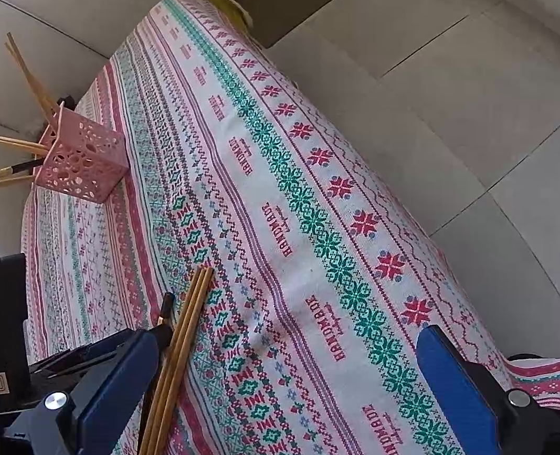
> In this picture, how far from the camera is the spot at pixel [244, 401]?
Roughly 0.190 m
> In this picture, how far from the camera is the spot at pixel [468, 157]?
Roughly 0.437 m
> In this picture, how far from the camera is the cloth-covered table located at [346, 221]?
Roughly 0.183 m
> In this picture, how far from the camera is the holder located at [81, 158]?
Roughly 0.298 m
